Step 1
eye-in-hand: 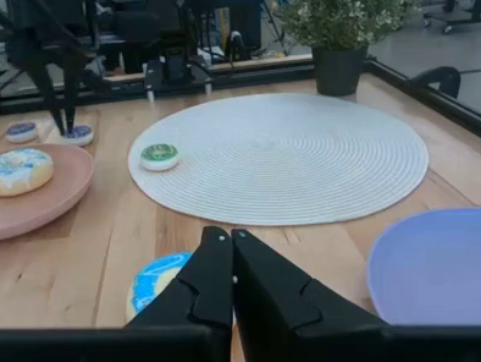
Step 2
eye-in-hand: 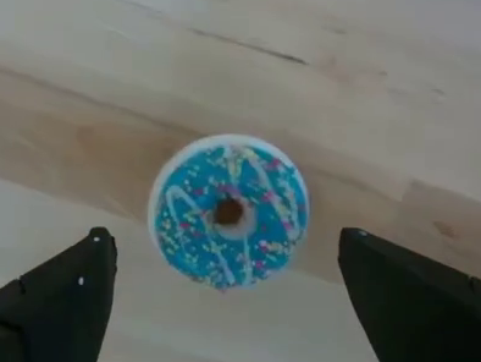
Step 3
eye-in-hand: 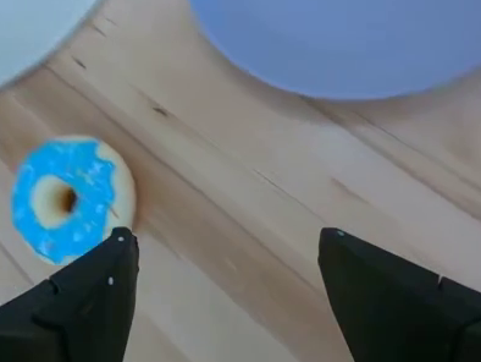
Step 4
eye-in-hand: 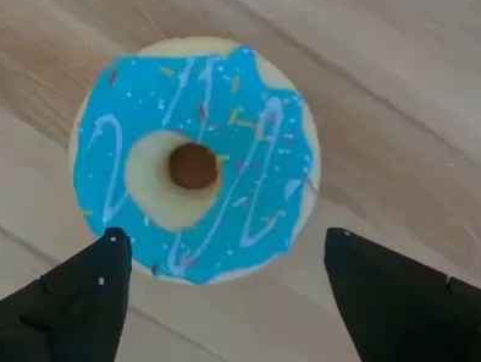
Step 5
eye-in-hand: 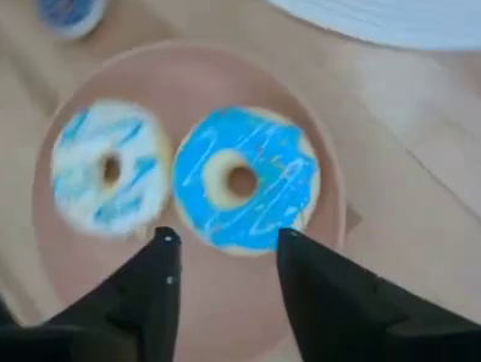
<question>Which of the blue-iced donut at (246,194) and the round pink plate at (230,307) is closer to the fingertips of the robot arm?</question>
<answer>The blue-iced donut.</answer>
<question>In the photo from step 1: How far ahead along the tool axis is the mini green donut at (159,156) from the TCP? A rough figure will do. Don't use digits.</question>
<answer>Thirty-eight centimetres.</answer>
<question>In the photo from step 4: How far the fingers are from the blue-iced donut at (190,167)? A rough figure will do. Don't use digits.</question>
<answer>Three centimetres.</answer>
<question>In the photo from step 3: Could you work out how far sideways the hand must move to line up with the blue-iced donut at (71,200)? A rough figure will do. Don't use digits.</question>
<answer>Left nine centimetres.</answer>
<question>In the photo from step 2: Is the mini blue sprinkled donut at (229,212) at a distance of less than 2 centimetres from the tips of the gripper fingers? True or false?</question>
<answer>True.</answer>
